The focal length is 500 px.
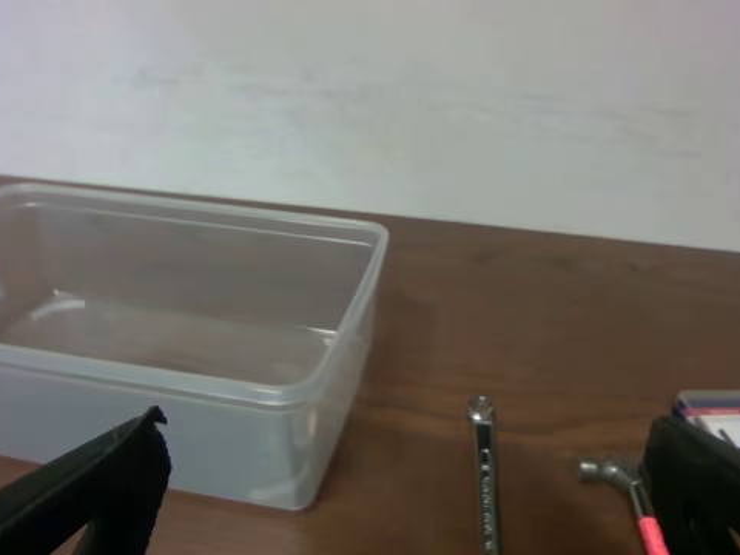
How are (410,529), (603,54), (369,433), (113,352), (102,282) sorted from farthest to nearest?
(603,54)
(102,282)
(113,352)
(369,433)
(410,529)

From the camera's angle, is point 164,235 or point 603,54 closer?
point 164,235

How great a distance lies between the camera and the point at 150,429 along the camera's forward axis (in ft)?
0.316

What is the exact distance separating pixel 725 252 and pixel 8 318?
0.713 metres

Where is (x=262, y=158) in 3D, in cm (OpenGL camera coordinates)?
(-12.5, 14.0, -59.5)

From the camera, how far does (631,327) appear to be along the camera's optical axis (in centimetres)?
42.3

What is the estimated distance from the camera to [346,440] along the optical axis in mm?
316

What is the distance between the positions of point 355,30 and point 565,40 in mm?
207

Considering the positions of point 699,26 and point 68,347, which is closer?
point 68,347

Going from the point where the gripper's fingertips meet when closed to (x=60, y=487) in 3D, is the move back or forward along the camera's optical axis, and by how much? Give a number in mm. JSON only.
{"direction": "back", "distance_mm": 22}

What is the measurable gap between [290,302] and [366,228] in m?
0.091

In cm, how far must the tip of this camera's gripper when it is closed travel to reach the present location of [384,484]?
21.1

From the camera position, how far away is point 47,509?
7.0 cm

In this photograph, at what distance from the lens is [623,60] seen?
0.459 m

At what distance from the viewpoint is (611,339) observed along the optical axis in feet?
1.336

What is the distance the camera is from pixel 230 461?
249mm

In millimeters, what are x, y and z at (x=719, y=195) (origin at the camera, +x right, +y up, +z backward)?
(363, 86, -494)

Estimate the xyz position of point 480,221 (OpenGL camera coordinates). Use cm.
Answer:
(12.6, 6.4, -56.4)

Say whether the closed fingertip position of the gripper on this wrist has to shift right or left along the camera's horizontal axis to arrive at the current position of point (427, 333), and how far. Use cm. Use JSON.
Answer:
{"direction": "right", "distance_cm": 4.3}

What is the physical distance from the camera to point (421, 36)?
494 mm

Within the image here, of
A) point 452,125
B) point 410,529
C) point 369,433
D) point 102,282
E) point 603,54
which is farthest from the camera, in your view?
point 452,125

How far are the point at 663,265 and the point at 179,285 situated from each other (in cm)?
48.5

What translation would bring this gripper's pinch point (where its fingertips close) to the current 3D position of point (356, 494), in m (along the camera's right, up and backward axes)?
(-0.013, -0.088, -0.188)

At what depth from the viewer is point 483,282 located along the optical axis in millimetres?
484

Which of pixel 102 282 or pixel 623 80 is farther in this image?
pixel 623 80

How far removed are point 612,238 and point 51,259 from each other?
57.0cm

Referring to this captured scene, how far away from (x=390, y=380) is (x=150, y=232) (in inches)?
8.33
